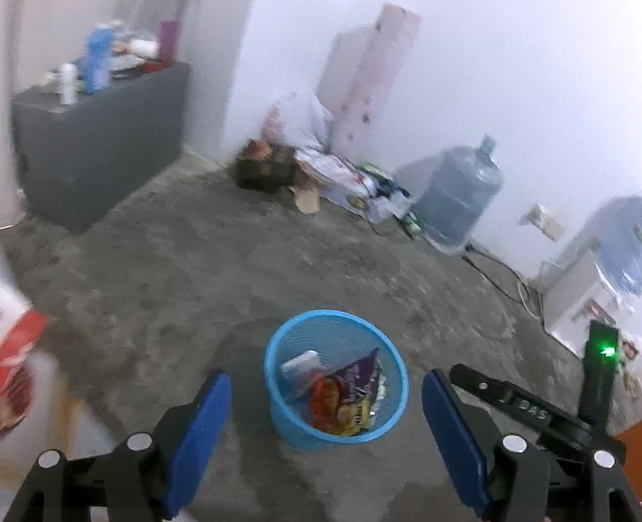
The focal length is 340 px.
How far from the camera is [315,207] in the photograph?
1177 millimetres

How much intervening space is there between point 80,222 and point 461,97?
137.7cm

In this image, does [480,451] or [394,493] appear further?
[394,493]

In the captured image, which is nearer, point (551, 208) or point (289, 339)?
point (289, 339)

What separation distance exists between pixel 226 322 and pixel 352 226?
60.7cm

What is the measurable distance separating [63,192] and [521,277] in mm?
1779

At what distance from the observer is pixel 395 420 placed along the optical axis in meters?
0.48

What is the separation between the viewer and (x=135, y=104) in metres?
0.79

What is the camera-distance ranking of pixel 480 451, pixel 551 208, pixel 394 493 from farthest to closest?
pixel 551 208
pixel 394 493
pixel 480 451

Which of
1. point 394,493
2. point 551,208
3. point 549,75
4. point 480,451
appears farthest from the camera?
point 551,208

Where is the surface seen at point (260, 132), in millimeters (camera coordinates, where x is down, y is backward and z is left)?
(-539, -1312, 252)

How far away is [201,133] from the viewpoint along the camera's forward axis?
3.827ft

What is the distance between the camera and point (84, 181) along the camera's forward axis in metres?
0.73

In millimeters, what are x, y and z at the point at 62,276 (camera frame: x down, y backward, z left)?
(21, -668, 663)

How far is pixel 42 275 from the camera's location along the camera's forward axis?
64.4 centimetres

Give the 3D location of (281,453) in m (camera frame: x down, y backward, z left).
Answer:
(0.373, -0.573, 0.079)

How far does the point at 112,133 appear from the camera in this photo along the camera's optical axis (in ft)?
2.48

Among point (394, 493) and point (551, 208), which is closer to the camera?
point (394, 493)

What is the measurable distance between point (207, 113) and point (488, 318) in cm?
126.5

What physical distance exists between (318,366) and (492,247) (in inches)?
44.20

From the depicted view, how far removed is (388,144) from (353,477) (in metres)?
1.26

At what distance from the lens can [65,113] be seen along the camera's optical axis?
0.56 meters

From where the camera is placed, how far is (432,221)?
124.7cm
